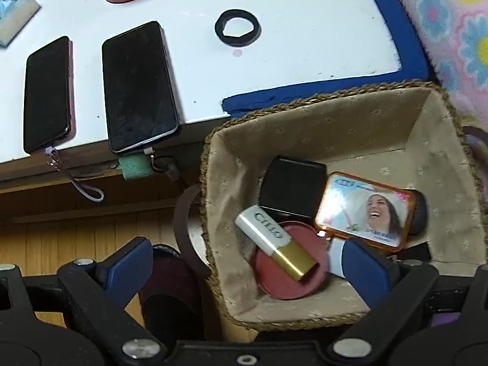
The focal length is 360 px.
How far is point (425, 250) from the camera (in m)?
0.316
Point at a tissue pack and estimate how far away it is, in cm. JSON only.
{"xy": [0, 10], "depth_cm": 42.1}
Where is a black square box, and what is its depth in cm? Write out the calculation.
Position in the image: (293, 183)
Edges: (261, 185), (322, 196)
Size in the image = sqrt((322 - 261)^2 + (196 - 185)^2) = 62 px
Physical size ≈ 6.0 cm
Depth = focal length * physical size / size in the image = 360 * 6.0 / 62 = 34.8 cm
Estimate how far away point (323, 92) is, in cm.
34.2
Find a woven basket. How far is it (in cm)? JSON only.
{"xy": [321, 99], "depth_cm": 31.6}
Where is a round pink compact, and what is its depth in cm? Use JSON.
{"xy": [288, 278], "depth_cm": 31.2}
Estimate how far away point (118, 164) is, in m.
0.418
